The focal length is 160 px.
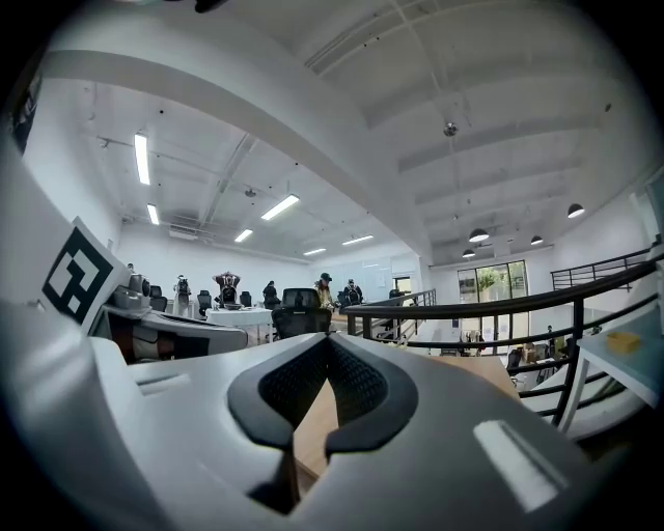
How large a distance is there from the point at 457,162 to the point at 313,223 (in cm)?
470.6

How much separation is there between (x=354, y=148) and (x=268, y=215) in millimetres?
2396

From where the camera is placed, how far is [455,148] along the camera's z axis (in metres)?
2.259

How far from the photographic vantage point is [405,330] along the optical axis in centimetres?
246.8

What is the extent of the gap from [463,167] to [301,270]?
21.713 ft

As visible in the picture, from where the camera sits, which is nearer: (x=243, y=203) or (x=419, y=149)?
(x=419, y=149)

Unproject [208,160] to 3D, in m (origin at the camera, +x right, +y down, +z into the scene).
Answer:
(-2.339, -1.918, 2.210)

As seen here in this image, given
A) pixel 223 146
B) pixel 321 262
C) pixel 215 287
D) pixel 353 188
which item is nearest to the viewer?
pixel 353 188

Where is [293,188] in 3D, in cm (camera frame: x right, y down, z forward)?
(-95.6, -182.6, 366.2)

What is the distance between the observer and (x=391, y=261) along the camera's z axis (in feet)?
18.312

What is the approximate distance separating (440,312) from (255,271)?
639.7 cm

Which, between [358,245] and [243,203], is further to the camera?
[358,245]

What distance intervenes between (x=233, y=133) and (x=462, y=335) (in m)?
10.418

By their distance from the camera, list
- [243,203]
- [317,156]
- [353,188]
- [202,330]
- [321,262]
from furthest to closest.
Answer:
[321,262], [243,203], [353,188], [317,156], [202,330]

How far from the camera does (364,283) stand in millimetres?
5717

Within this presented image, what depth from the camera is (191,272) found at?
4400 millimetres

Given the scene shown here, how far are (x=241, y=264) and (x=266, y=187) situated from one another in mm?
3528

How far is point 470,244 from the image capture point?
5.205m

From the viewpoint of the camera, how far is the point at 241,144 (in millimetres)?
1998

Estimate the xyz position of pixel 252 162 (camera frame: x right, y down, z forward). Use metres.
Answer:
(-1.576, -1.983, 2.648)

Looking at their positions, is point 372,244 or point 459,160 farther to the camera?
point 372,244

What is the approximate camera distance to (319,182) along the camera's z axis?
3.534m

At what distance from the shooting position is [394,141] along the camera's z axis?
2379 millimetres
